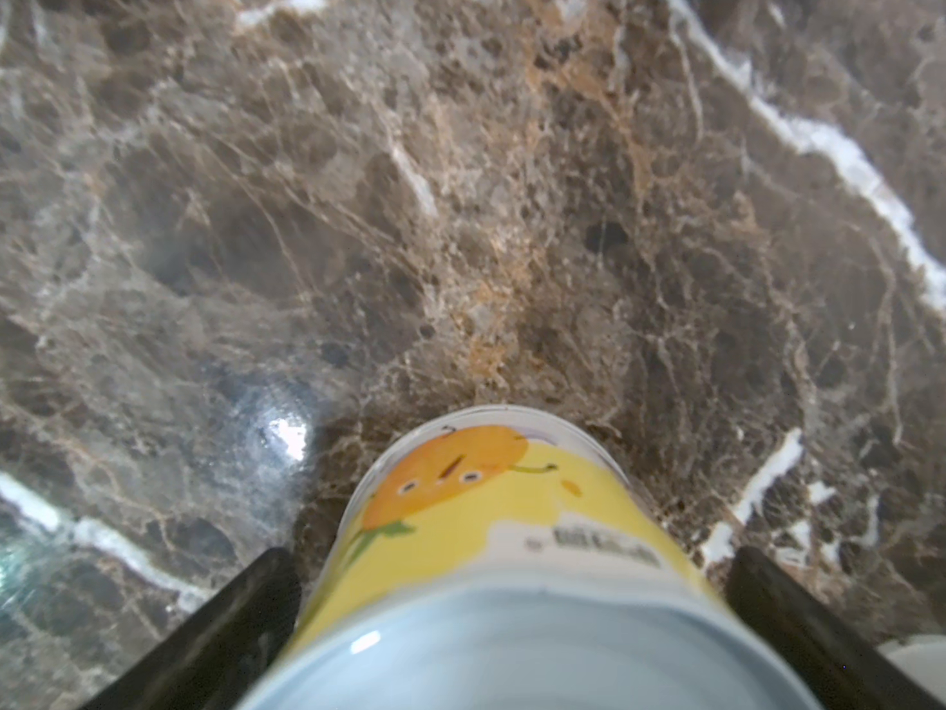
<question>how much the gripper must go left-right, up-down and front-back for touching the yellow paper label near <500, 530>? Measure in millimetres.</question>
<answer>Should be 1 millimeter left, 45 millimeters up and 26 millimeters back.</answer>
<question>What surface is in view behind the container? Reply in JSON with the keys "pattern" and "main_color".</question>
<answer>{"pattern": "marbled stone with pale veins", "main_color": "brown"}</answer>
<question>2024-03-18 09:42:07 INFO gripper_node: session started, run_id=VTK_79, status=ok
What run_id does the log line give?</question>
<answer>The run_id in the log line is VTK_79.</answer>
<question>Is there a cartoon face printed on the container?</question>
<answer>Yes, there is.</answer>
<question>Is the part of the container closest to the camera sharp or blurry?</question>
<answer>It is blurry.</answer>
